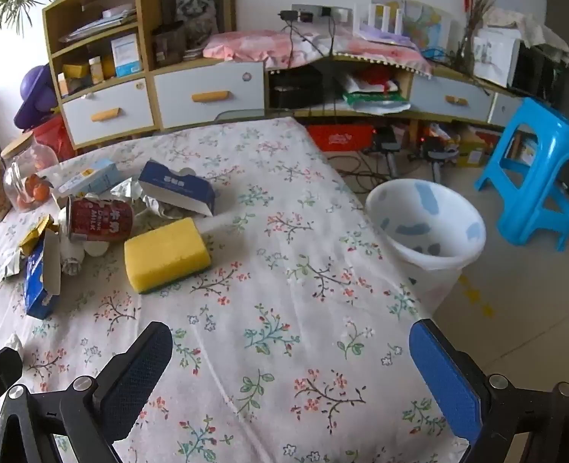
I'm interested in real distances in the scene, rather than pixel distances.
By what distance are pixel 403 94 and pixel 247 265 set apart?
107.2 centimetres

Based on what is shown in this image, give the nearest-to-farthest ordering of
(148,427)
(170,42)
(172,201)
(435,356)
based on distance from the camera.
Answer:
(435,356) → (148,427) → (172,201) → (170,42)

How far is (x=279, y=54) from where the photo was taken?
76.2 centimetres

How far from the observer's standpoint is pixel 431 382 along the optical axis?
73 millimetres

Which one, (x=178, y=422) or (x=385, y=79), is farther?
(x=385, y=79)

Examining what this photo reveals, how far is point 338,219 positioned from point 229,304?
0.629 ft

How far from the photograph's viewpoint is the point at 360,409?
0.169 metres

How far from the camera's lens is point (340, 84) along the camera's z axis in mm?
929

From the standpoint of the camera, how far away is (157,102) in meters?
0.807

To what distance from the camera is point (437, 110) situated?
96.5 centimetres

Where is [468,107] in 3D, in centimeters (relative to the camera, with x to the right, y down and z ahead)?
(95.2, -65.5, 93.9)

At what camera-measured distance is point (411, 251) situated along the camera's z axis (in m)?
0.313

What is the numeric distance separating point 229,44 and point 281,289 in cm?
89.2

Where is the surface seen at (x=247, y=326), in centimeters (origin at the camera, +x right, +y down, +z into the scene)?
(-3.8, 9.5, 23.9)

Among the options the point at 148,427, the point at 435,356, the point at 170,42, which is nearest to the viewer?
the point at 435,356

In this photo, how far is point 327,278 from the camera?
0.282m

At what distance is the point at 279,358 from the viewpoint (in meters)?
0.212

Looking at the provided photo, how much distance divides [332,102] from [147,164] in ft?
2.946

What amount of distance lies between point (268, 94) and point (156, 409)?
98.4 centimetres

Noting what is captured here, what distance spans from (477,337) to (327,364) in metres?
0.491

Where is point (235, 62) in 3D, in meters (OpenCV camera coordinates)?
(-0.180, -0.612, 0.756)

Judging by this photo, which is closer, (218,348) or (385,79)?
(218,348)
